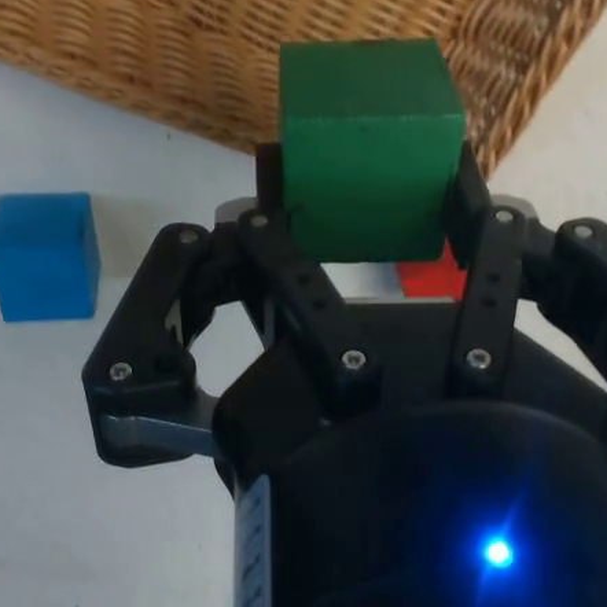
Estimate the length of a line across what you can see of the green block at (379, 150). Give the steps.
Real span: about 4.1 cm
Edges: (283, 152), (459, 149)
Apparent span = sqrt((459 - 283)^2 + (152 - 149)^2) = 176 px
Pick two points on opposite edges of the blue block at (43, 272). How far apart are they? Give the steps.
Real span: about 6.8 cm
Edges: (39, 194), (46, 318)
Apparent span = sqrt((46 - 39)^2 + (318 - 194)^2) = 124 px
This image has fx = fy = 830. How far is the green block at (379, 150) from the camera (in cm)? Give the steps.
Distance = focal length * real span / apparent span = 830 * 4.1 / 176 = 19.3 cm
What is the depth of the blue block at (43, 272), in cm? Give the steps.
Distance = focal length * real span / apparent span = 830 * 6.8 / 124 = 45.5 cm
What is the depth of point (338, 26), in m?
0.396
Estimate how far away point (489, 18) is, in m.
0.388
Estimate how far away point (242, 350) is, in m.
0.542
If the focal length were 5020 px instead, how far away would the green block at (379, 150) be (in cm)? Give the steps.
Distance = focal length * real span / apparent span = 5020 * 4.1 / 176 = 116.9 cm
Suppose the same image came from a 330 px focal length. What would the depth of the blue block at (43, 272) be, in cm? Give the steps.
Distance = focal length * real span / apparent span = 330 * 6.8 / 124 = 18.1 cm
